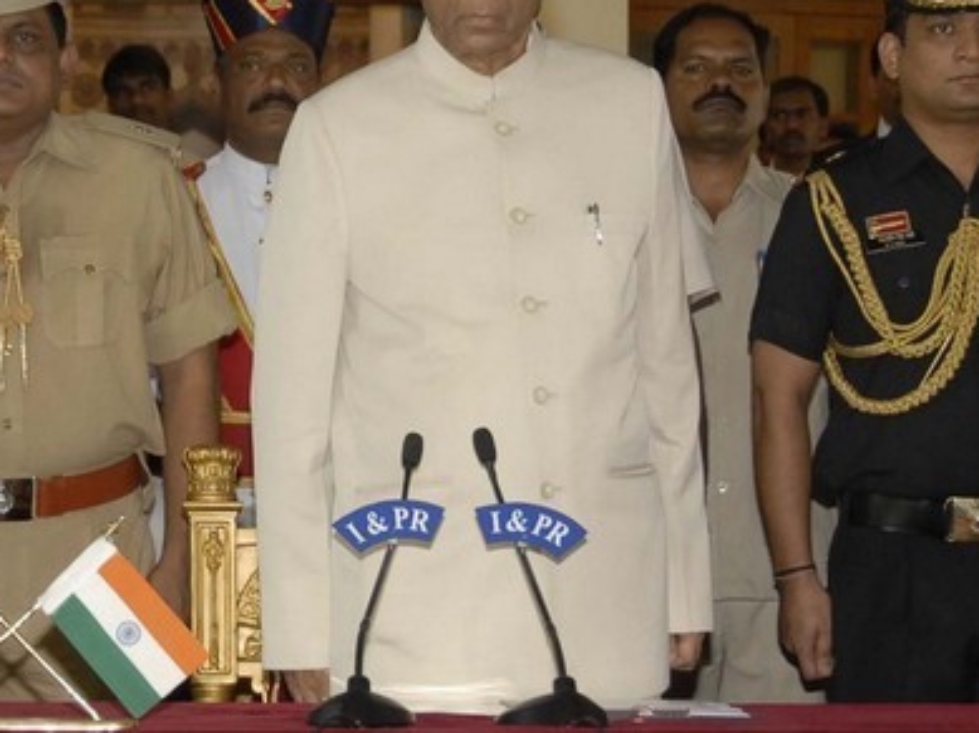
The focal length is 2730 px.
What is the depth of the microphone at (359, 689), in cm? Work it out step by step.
Edges: (419, 434), (319, 729)
Actual size across the line of sight: about 38.2 cm
Size in pixels = sqrt((419 - 319)^2 + (729 - 434)^2) = 311 px
Distance = focal length * actual size / size in pixels = 2730 * 38.2 / 311 = 335.3 cm
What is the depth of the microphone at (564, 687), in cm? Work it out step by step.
Edges: (474, 430), (600, 729)
Actual size across the line of sight: about 39.8 cm
Size in pixels = sqrt((600 - 474)^2 + (729 - 430)^2) = 324 px
Distance = focal length * actual size / size in pixels = 2730 * 39.8 / 324 = 335.4 cm
